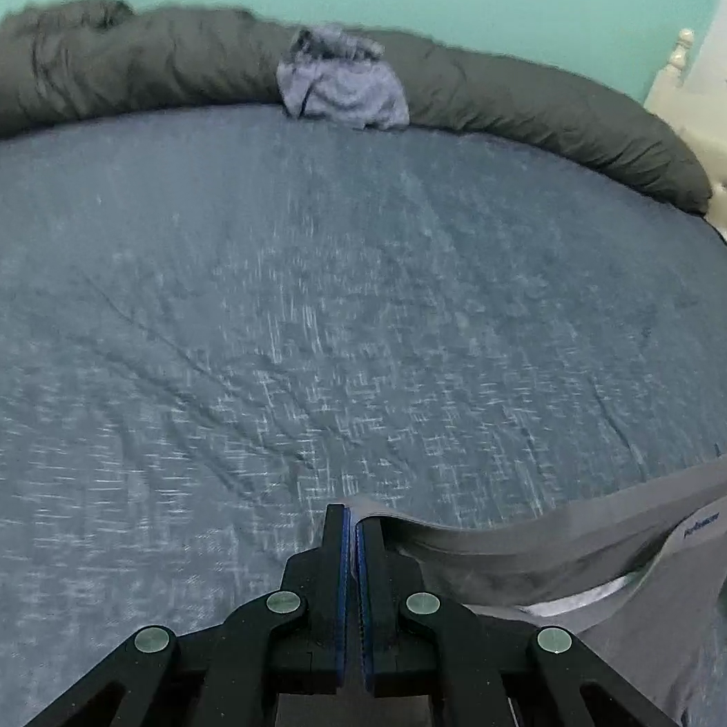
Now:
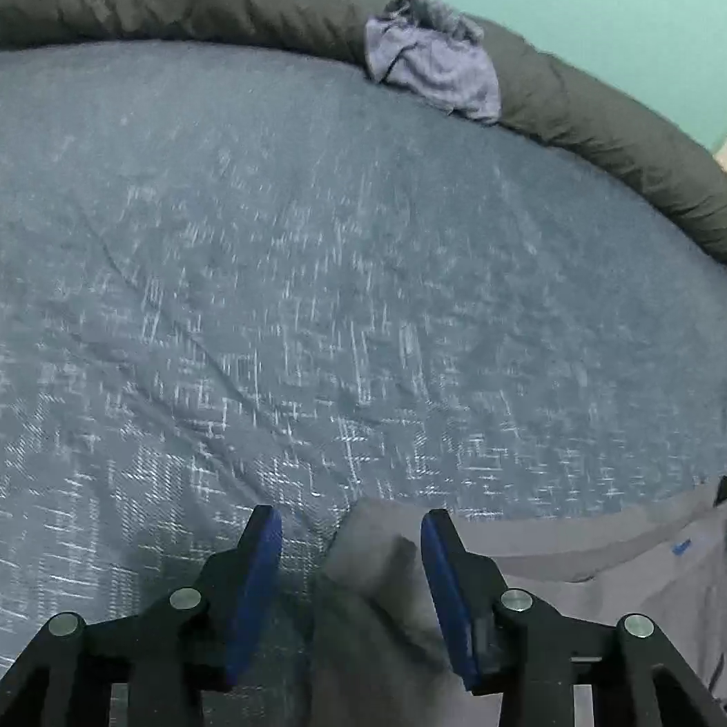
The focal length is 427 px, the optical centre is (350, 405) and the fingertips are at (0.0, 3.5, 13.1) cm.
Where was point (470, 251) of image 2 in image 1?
[365, 247]
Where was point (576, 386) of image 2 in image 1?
[456, 328]
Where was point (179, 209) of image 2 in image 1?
[149, 263]
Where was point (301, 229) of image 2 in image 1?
[232, 259]
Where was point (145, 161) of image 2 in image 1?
[121, 229]
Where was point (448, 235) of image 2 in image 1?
[346, 238]
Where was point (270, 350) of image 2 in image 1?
[215, 339]
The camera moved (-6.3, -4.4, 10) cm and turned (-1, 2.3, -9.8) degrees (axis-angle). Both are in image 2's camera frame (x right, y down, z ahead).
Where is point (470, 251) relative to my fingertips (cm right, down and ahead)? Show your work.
In image 1: (365, 247)
Lens distortion: too large to triangulate
Estimated depth ≈ 28.9 cm
Right of the camera ≈ 8.8 cm
Down from the camera ≈ -11.3 cm
From the fingertips = (right, down, depth) - fingertips = (8.8, -11.3, 28.9) - (0.0, 3.5, 13.1) = (8.8, -14.8, 15.8) cm
Would closing now pinch that exact spot? no
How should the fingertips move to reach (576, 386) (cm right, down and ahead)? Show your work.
In image 1: (456, 328)
Lens distortion: too large to triangulate
Estimated depth ≈ 25.3 cm
Right of the camera ≈ 14.9 cm
Down from the camera ≈ -1.3 cm
From the fingertips = (right, down, depth) - fingertips = (14.9, -1.3, 25.3) - (0.0, 3.5, 13.1) = (14.9, -4.8, 12.2) cm
Would closing now pinch that exact spot? no
